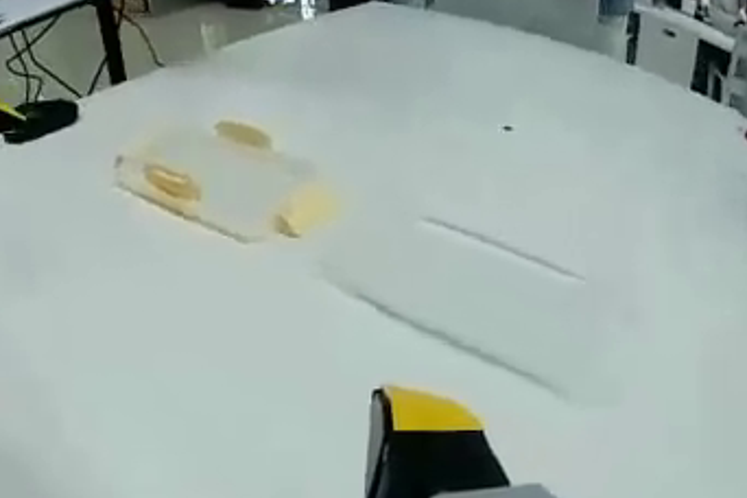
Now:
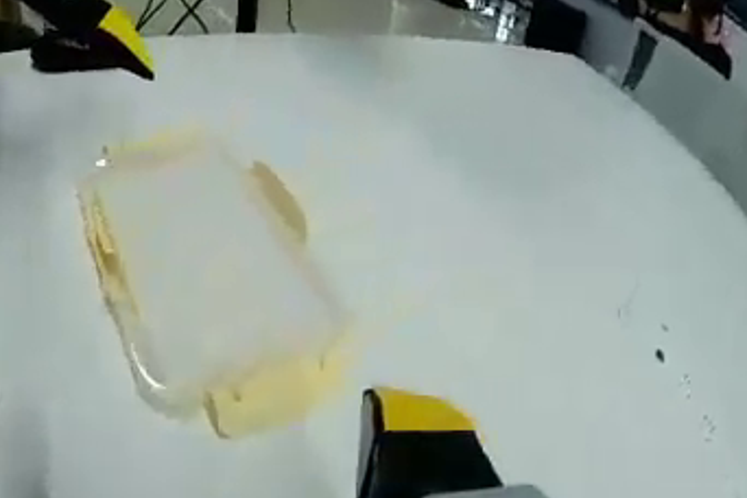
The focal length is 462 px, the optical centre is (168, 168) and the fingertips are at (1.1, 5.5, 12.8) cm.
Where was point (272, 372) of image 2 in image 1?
[299, 199]
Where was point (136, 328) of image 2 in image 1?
[212, 218]
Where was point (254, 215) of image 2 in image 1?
[232, 152]
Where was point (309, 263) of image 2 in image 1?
[279, 158]
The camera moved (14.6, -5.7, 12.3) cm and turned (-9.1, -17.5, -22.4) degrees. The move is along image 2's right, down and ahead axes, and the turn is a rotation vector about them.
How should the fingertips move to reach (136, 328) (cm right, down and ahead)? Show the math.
Match in image 1: (212, 218)
Lens distortion: small
Without the rotation = (212, 218) rotated by (9.1, 17.5, 22.4) degrees = (349, 189)
Shift in x = 349 - 136 = 213 px
Pixels from centre = 349 - 168 = 181 px
Depth = (focal length * move right - pixels from centre * move ahead) / shift = (462 * 14.6 - 181 * 12.3) / 213 = (6745.2 - 2226.3) / 213 = 4518.9 / 213 = 21.2 cm
Right of the camera: about -1.6 cm
Down from the camera: about 7.7 cm
From the fingertips = (right, down, depth) - fingertips = (-1.6, 7.7, 21.2) - (1.1, 5.5, 12.8) = (-2.7, 2.2, 8.4) cm
Between the fingers? no
